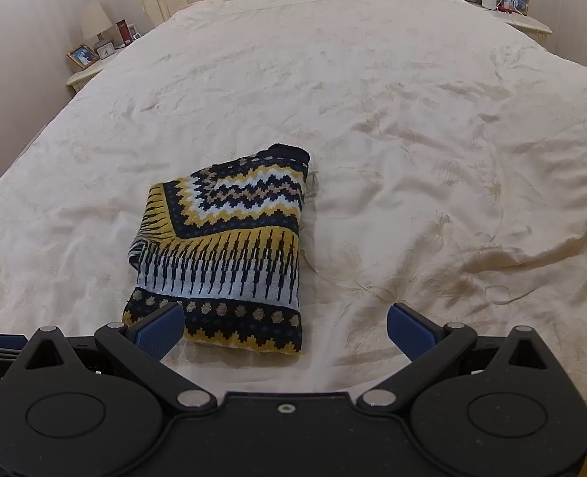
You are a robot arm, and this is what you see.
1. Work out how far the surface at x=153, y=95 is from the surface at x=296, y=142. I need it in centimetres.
approx. 39.3 cm
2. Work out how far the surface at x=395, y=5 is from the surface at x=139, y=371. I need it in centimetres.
approx. 116.2 cm
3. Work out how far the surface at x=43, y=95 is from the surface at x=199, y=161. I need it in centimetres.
approx. 136.3 cm
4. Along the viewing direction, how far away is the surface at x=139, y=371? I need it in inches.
approx. 2.6 in
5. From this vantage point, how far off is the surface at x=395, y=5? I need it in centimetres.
approx. 79.9 cm
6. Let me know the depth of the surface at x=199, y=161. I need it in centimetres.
approx. 46.5 cm
